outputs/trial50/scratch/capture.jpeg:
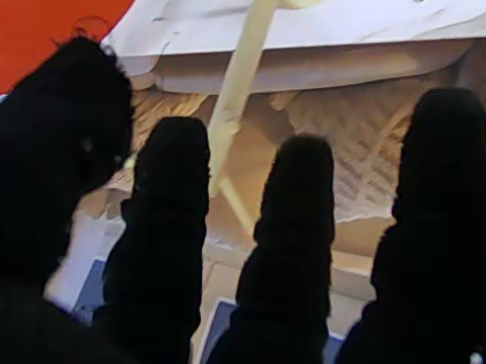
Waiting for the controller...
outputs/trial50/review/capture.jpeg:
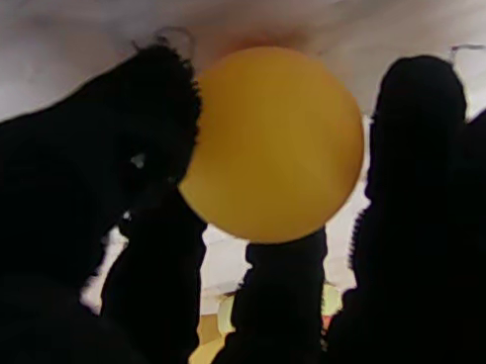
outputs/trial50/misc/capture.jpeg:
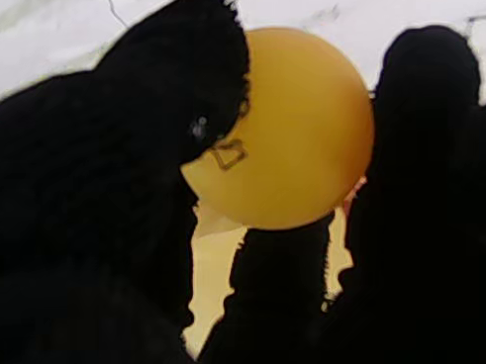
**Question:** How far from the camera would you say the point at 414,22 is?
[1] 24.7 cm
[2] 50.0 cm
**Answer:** [1]

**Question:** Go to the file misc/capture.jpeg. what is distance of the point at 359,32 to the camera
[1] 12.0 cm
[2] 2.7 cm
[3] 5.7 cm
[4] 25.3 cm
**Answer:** [4]

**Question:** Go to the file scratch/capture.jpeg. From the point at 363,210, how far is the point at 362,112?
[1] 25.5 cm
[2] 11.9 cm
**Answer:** [2]

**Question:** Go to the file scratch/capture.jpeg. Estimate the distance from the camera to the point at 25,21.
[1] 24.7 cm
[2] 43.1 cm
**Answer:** [1]

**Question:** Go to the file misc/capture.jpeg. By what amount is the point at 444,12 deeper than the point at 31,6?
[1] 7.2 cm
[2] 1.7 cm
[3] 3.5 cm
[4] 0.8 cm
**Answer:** [3]

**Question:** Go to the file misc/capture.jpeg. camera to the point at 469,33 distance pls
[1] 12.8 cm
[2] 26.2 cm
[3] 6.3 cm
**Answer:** [2]

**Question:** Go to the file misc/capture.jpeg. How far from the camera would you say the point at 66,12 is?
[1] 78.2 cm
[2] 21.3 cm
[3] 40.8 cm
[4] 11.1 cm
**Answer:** [2]

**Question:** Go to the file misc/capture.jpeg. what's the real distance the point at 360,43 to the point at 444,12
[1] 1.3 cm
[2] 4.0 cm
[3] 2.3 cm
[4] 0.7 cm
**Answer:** [2]

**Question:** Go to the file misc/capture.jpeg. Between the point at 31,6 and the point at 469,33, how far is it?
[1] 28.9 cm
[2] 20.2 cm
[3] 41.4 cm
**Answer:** [2]

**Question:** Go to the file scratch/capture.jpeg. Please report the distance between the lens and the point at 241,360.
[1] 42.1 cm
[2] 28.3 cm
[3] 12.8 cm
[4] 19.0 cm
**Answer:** [3]

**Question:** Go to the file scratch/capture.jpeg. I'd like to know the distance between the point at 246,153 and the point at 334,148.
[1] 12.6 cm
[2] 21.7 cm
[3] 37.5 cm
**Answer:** [1]

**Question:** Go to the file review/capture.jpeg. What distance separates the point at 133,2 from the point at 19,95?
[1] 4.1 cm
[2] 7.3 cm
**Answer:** [1]

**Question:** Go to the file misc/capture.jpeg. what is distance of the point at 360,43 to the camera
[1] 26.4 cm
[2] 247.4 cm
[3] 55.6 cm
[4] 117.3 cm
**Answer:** [1]

